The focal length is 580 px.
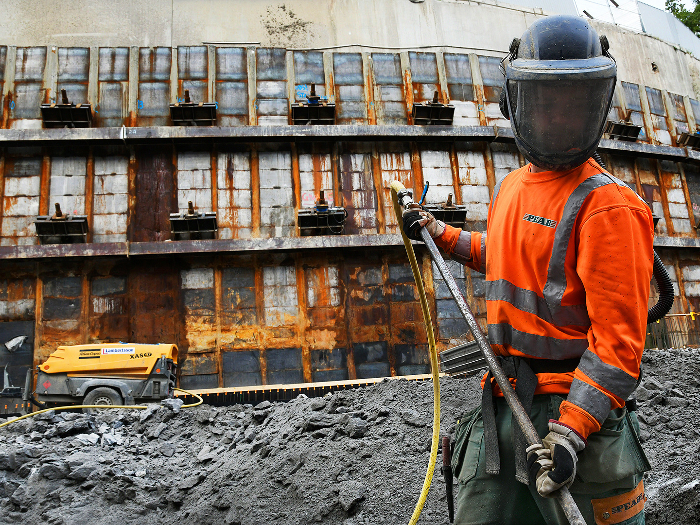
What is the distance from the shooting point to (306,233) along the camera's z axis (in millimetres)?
14471

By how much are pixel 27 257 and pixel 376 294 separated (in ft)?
27.0

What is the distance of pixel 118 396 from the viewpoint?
1044 centimetres

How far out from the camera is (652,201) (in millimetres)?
17434

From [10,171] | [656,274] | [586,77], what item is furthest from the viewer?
[10,171]

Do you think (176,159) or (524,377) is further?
(176,159)

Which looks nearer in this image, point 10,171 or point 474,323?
point 474,323

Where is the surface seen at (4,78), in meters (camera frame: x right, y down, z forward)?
(-8.77, -4.67, 14.93)

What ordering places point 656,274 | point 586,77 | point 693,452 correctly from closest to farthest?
point 586,77, point 656,274, point 693,452

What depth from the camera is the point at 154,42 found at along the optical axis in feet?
52.1

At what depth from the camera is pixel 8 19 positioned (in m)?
15.6

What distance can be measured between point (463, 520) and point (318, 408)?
5000 mm

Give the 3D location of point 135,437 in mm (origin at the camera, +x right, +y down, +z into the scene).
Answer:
(-2834, 2311, 7711)

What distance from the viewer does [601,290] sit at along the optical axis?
1.94 meters

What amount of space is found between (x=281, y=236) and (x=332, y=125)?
322cm

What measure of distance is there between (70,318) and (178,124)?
213 inches

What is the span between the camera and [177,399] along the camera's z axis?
9.36 meters

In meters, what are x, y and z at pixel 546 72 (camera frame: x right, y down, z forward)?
(0.74, -0.72, 2.16)

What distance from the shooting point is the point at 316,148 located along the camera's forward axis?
49.7ft

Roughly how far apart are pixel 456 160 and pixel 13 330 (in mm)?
11712

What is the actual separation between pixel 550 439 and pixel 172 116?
14.5 metres

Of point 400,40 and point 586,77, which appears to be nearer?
point 586,77

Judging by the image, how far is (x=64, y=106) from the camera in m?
14.3
